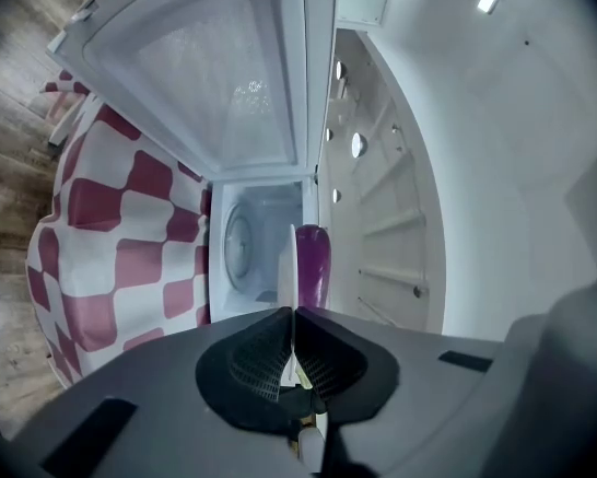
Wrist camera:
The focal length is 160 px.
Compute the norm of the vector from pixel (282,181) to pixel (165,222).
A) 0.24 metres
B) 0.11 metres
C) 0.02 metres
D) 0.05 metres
A) 0.24 metres
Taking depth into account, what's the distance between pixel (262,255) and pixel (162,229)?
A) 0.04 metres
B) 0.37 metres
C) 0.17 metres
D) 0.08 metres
B) 0.37 metres
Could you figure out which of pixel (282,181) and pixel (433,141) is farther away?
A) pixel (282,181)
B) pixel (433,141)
B) pixel (433,141)
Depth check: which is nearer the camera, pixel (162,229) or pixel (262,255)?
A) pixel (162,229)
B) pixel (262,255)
A) pixel (162,229)
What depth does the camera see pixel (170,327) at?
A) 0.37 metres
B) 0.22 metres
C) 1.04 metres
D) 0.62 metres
B) 0.22 metres
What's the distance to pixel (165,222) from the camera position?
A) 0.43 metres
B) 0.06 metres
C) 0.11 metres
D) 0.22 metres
D) 0.22 metres
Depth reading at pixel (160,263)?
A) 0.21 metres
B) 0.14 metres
A) 0.21 metres
